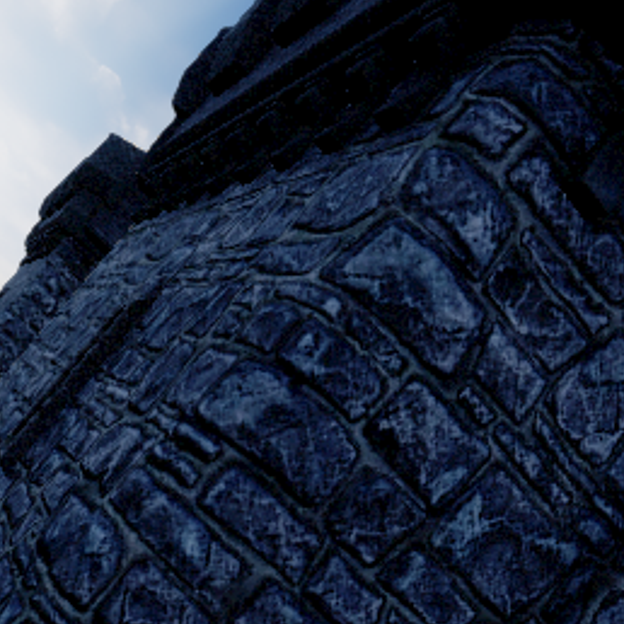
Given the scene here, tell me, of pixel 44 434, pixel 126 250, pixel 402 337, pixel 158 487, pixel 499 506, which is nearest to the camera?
pixel 158 487

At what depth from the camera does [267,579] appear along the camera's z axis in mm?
4958

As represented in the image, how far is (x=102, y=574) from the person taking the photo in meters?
4.56

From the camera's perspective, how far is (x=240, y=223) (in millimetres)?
8018

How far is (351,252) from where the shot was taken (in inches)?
214

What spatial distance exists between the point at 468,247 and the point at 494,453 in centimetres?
142

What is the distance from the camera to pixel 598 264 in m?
6.00

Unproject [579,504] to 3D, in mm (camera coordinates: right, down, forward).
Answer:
(1919, 1449, 6056)

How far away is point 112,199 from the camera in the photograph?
2339 centimetres

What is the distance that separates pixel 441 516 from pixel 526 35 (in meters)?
3.28

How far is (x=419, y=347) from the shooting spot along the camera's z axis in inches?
212

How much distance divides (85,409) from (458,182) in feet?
12.6

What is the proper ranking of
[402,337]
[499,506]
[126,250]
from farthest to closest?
[126,250], [499,506], [402,337]

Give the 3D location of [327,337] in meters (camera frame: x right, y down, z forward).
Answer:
(0.08, 0.18, 5.17)

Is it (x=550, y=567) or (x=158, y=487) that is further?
(x=550, y=567)

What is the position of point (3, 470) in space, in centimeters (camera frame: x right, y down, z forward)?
(-326, 165, 768)

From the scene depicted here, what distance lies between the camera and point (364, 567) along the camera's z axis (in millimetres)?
5279

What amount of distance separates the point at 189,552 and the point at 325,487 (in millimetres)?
1007

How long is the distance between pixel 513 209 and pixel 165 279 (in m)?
4.17

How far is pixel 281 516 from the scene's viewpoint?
499cm

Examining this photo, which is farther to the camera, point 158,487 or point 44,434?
point 44,434

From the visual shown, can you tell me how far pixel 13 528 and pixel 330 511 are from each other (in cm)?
285

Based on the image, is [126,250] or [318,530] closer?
[318,530]
